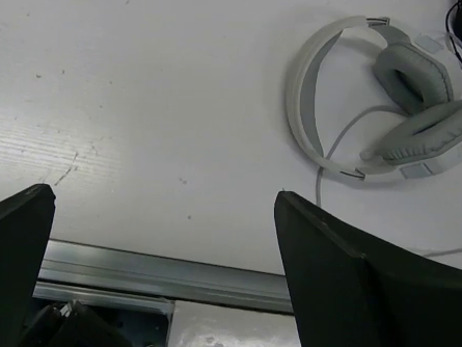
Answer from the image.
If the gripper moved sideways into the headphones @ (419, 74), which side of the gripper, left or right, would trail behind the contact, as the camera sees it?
Left
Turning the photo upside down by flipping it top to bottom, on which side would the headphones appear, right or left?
Right
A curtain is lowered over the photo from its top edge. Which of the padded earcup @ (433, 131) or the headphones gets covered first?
The headphones
